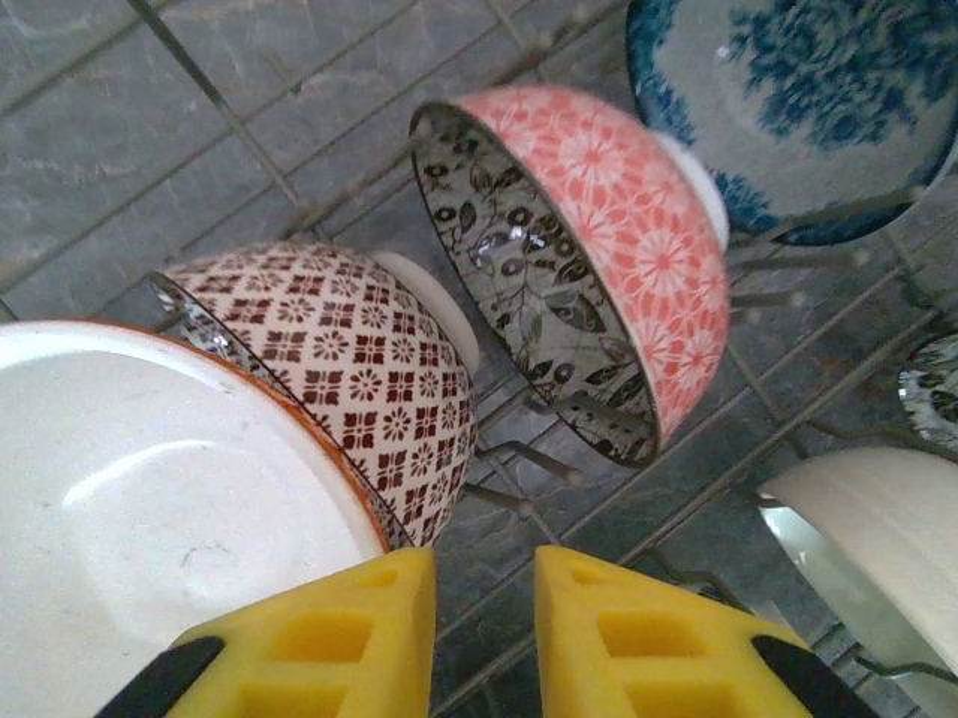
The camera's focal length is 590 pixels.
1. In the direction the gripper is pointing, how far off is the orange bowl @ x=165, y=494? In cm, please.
3.9 cm.
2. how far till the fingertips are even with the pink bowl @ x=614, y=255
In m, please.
0.045 m.
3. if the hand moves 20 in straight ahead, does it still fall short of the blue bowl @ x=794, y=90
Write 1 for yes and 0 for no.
0
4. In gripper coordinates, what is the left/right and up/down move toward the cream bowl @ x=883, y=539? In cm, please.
Right 11.7 cm / down 5.2 cm.
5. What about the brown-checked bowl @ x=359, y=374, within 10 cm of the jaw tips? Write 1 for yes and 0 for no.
1
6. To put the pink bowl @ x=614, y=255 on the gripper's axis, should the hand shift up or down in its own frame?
Up.
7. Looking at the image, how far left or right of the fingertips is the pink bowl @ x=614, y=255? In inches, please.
Right 1.0 in.
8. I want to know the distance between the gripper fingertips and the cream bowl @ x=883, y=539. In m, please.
0.142 m.
